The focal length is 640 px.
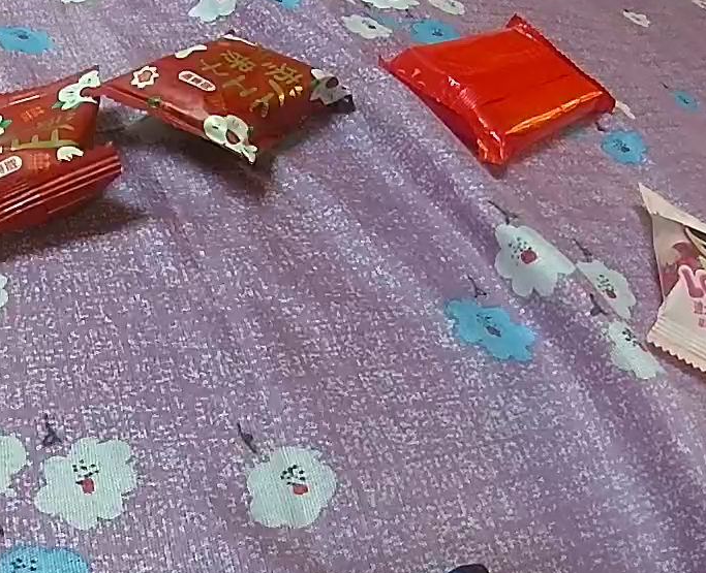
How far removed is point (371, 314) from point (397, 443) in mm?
35

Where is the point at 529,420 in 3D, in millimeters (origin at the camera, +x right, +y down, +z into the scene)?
(44, 30, 148)

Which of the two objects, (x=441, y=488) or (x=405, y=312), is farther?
(x=405, y=312)

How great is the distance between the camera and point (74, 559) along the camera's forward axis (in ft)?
0.33

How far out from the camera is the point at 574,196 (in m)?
0.22

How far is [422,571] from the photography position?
11.7 centimetres

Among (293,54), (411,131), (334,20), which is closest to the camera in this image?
(411,131)

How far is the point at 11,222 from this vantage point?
0.450 ft

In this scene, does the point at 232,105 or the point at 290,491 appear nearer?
the point at 290,491

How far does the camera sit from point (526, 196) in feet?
0.69

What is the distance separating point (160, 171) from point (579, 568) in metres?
0.15

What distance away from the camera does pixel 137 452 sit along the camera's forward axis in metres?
0.12

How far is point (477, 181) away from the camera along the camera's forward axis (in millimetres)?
184

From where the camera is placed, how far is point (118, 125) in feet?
0.61

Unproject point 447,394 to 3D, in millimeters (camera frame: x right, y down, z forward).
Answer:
(22, 24, 147)

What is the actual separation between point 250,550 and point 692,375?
0.470 feet

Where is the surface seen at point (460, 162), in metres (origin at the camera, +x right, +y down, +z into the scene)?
(0.033, -0.037, 0.189)

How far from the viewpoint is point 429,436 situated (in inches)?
5.45

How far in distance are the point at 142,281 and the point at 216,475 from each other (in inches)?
2.11

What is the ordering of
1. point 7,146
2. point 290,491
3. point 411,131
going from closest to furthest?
point 290,491
point 7,146
point 411,131

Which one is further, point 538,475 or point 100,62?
point 100,62

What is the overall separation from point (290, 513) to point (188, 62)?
0.13 metres

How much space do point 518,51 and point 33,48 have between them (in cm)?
19.6
